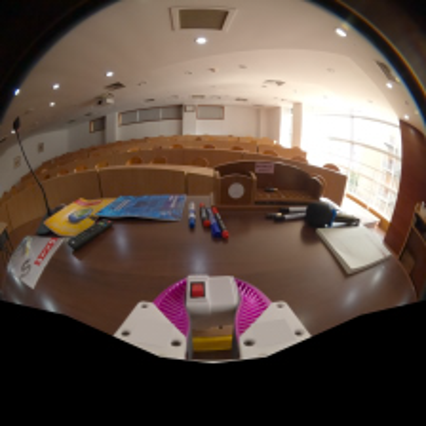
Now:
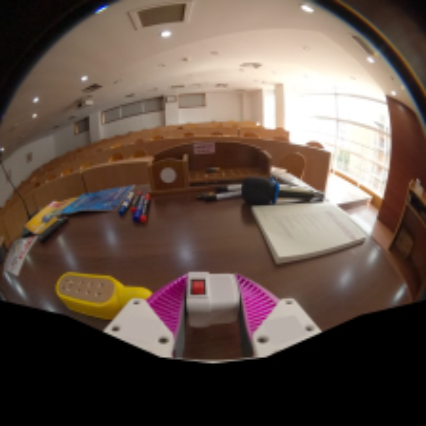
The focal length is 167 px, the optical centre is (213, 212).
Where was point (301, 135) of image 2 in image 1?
[317, 157]
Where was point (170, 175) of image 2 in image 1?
[238, 191]
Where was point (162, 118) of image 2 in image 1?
[179, 127]
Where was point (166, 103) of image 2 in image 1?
[184, 112]
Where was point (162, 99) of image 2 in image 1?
[181, 108]
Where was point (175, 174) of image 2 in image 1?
[244, 190]
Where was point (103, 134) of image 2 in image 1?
[119, 135]
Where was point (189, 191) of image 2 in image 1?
[254, 208]
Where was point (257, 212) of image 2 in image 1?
[323, 233]
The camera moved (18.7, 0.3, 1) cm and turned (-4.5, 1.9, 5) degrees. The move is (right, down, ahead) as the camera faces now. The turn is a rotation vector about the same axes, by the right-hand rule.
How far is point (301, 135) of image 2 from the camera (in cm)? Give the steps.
Match in image 1: (317, 157)
Lens distortion: too large to triangulate
Depth ≈ 456.0 cm
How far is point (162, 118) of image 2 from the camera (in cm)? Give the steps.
Match in image 1: (179, 127)
Lens distortion: too large to triangulate
Depth ≈ 585.4 cm
